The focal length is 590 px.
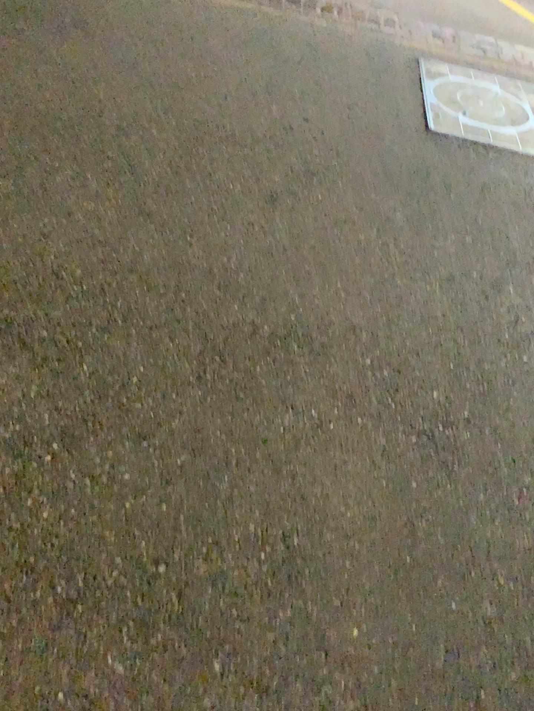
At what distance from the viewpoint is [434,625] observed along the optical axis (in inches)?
56.5

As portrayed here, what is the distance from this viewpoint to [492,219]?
2.85m

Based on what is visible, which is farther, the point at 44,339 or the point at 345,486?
the point at 44,339

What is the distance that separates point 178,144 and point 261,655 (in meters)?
2.27

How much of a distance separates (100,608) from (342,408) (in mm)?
907

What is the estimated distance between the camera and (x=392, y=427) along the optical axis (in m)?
1.85

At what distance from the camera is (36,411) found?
166 cm

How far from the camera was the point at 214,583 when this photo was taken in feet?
4.62

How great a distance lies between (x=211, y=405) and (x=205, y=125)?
5.89 feet

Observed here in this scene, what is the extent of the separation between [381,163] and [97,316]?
180cm

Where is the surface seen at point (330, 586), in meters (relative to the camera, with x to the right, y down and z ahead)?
(0.16, 0.59, 1.46)

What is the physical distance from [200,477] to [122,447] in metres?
0.23

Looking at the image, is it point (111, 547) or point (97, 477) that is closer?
point (111, 547)

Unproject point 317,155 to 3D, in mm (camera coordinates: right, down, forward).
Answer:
(258, -975, 2977)

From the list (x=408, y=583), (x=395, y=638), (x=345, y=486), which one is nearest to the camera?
(x=395, y=638)

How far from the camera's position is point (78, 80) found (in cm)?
308

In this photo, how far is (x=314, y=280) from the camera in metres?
2.28

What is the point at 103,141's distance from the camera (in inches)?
106

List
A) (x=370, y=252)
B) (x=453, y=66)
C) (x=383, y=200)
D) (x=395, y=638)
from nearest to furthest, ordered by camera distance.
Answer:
(x=395, y=638) < (x=370, y=252) < (x=383, y=200) < (x=453, y=66)

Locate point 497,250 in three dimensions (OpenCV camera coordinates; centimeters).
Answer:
(105, -45, 268)

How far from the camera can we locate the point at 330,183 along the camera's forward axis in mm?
2811

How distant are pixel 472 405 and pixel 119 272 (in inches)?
51.6

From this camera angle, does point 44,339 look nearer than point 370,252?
Yes
